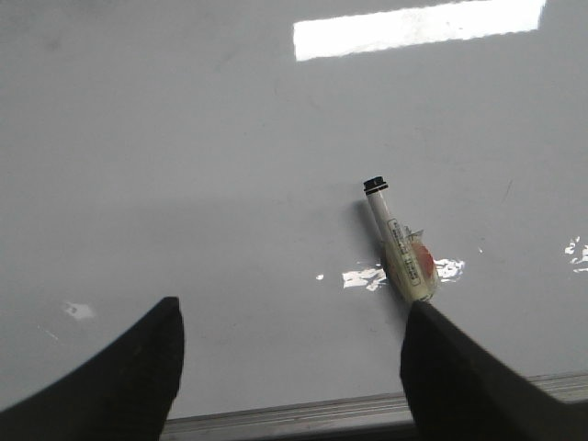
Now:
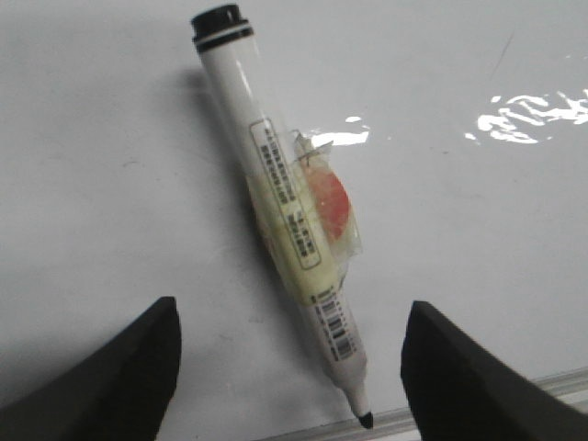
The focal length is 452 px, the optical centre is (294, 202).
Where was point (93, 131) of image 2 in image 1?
[317, 228]
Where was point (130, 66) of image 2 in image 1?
[333, 201]
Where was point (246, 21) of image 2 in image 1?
[385, 182]
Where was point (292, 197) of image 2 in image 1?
[406, 252]
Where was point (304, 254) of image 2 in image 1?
[412, 278]
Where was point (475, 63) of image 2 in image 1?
[493, 195]
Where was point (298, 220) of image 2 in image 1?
[409, 262]
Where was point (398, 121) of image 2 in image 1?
[455, 223]
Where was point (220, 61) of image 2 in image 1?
[374, 197]
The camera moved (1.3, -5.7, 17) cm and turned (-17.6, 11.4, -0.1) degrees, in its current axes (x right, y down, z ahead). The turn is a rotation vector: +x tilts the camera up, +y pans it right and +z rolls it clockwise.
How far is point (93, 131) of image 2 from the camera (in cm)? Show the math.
Same point in image 1: (317, 228)
Lens distortion: small
Corrected for the turn = (317, 228) rotated by (17.6, -11.4, 0.1) degrees = (225, 86)
Parallax in x = 225 - 93 = 132 px
Pixels from centre = 225 - 294 = -69 px
Depth = (focal length · move right - pixels from centre · move ahead) / parallax = (452 · 1.3 - (-69) · 17) / 132 = (587.6 - (-1173)) / 132 = 1760.6 / 132 = 13.3 cm
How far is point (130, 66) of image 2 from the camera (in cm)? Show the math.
Same point in image 1: (333, 201)
Lens distortion: small
Corrected for the turn = (333, 201) rotated by (17.6, -11.4, 0.1) degrees = (242, 57)
Parallax in x = 242 - 130 = 112 px
Pixels from centre = 242 - 294 = -52 px
Depth = (focal length · move right - pixels from centre · move ahead) / parallax = (452 · 1.3 - (-52) · 17) / 112 = (587.6 - (-884)) / 112 = 1471.6 / 112 = 13.1 cm
